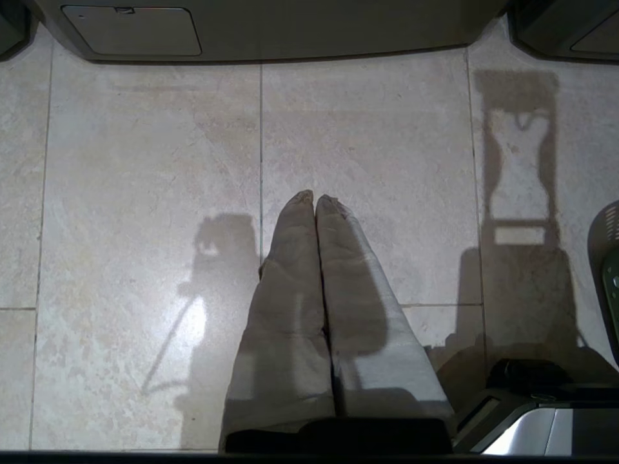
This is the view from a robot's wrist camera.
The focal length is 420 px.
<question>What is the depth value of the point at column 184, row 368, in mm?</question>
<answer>608 mm.</answer>
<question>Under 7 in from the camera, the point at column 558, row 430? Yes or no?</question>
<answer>No.</answer>
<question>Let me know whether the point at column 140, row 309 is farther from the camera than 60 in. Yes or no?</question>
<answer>No.</answer>
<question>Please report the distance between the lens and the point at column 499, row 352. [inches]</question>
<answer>25.6 in.</answer>
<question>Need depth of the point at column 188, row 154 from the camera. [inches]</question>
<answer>25.3 in.</answer>
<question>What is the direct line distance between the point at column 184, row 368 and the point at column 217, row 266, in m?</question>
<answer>0.157 m.</answer>
